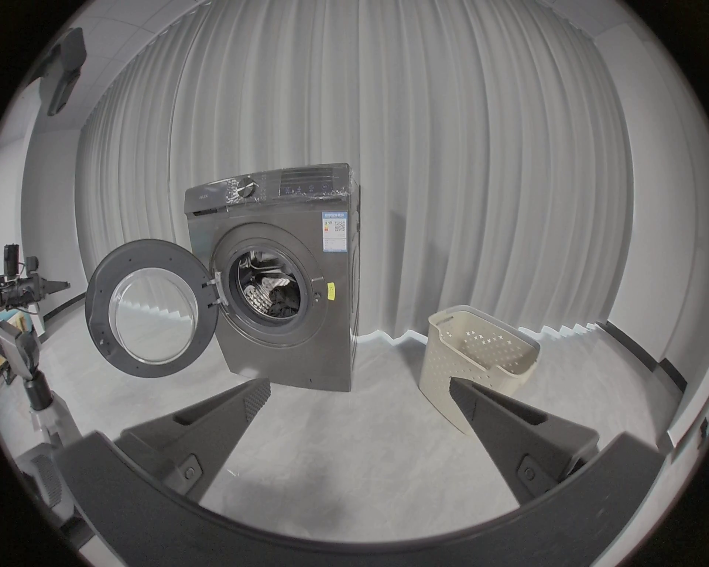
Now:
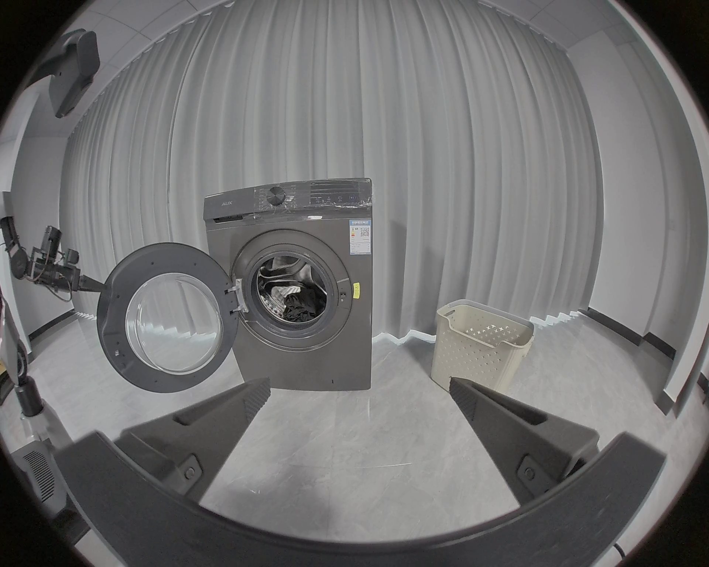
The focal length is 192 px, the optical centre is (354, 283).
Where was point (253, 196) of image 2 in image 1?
[226, 188]
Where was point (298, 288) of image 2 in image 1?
[286, 281]
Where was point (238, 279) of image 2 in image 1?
[217, 272]
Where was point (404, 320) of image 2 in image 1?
[400, 320]
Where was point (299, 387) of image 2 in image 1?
[280, 381]
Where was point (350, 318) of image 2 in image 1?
[326, 318]
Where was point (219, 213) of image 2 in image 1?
[197, 207]
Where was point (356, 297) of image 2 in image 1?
[330, 298]
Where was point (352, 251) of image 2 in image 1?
[326, 248]
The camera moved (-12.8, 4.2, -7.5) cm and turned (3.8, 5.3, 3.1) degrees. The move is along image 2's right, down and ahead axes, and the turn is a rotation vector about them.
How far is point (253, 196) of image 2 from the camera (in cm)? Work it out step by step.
In image 1: (226, 188)
Lens distortion: too large to triangulate
Estimated depth ≈ 54.4 cm
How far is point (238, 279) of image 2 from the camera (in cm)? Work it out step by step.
In image 1: (217, 272)
Lens distortion: too large to triangulate
Estimated depth ≈ 63.3 cm
